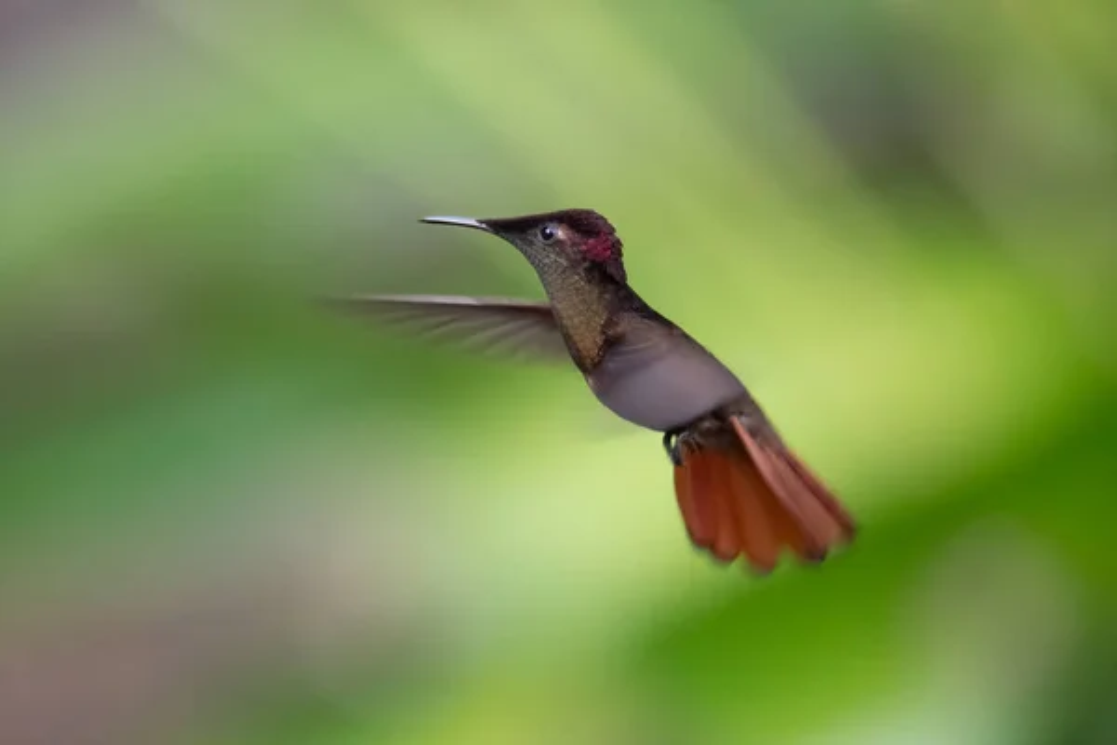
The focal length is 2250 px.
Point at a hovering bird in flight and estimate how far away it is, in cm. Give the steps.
Pixel: (645, 384)
Edge pixels: (421, 220), (838, 544)
Size in pixels = √((838 − 421)² + (544 − 220)²) = 528 px
Actual size ≈ 8.6 cm
Depth = focal length × actual size ÷ size in pixels = 2250 × 8.6 ÷ 528 = 36.6 cm
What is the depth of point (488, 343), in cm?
44.5
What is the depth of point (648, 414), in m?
0.356
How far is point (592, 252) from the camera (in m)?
0.360
